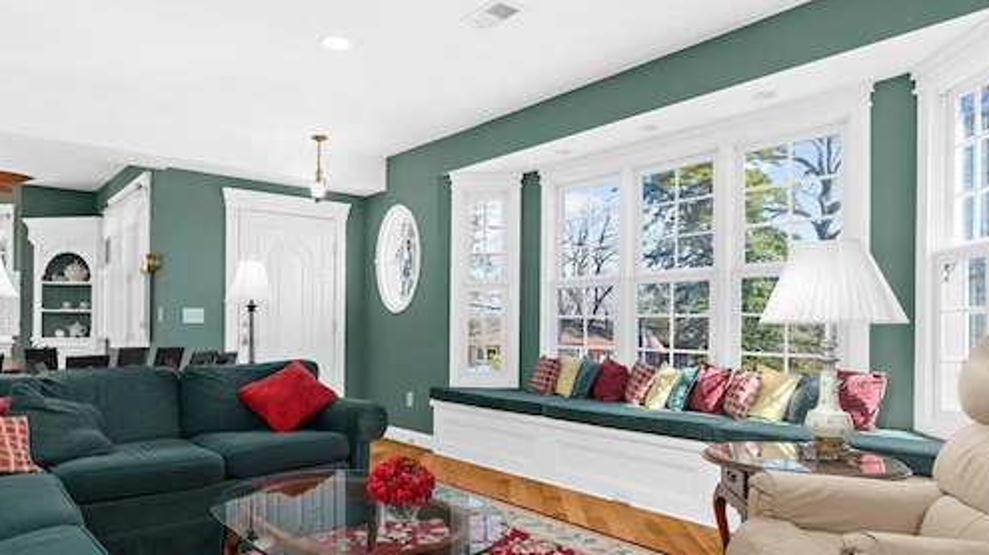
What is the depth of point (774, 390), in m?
3.729
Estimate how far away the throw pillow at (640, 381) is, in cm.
454.3
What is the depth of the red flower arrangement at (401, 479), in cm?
228.1
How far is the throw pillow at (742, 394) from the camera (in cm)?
383.8
